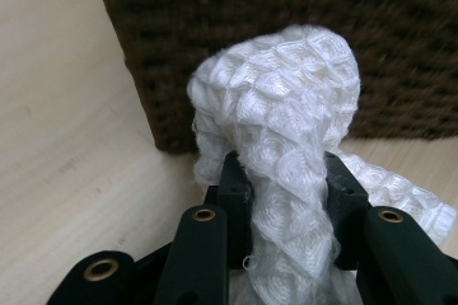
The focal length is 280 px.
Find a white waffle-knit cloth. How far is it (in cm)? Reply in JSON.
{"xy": [272, 90], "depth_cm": 7.9}
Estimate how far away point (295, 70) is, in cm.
8.4
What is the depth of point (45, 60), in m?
0.202
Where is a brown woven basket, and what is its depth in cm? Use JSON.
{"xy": [440, 48], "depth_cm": 12.5}
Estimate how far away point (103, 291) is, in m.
0.052
